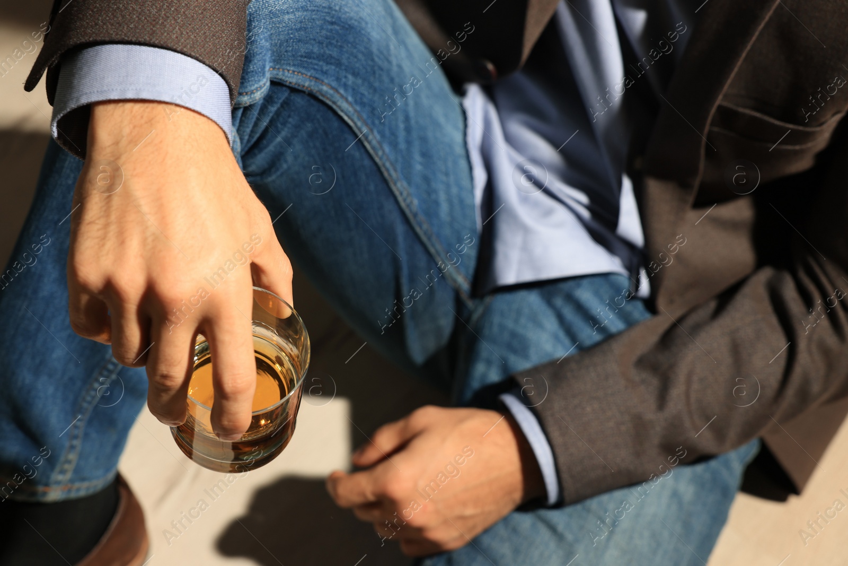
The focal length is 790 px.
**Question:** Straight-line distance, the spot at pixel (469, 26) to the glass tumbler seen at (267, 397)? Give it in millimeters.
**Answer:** 333

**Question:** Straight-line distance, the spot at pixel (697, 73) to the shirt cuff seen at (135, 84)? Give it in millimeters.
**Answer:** 348

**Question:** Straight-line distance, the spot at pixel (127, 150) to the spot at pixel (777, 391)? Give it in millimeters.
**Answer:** 443

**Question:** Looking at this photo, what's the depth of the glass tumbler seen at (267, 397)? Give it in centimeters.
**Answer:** 42.5

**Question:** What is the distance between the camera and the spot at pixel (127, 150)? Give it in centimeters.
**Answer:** 40.0

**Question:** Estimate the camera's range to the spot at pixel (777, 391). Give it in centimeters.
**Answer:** 54.7

